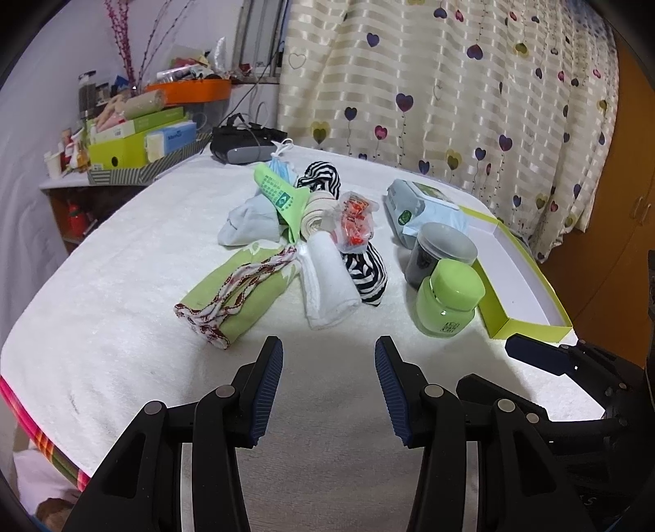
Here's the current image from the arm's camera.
### Looking at the white towel @ (333, 298), how wide is it in mm? Answer in a sentence.
I'd say 41 millimeters.

### So which is further, the white towel @ (333, 298) or the black-and-white striped fabric @ (321, 176)? Tell me briefly.
Probably the black-and-white striped fabric.

